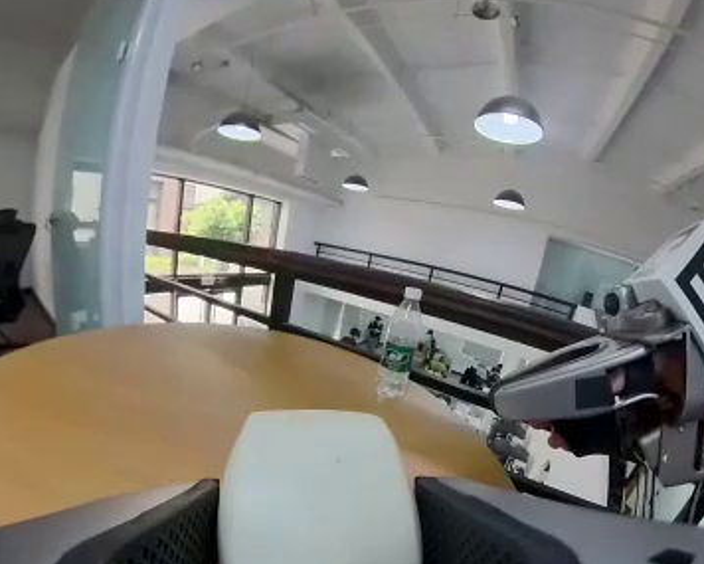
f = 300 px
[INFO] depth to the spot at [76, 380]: 0.38 m
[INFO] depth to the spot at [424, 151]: 6.19 m
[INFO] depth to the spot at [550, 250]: 5.66 m
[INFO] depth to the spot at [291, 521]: 0.05 m
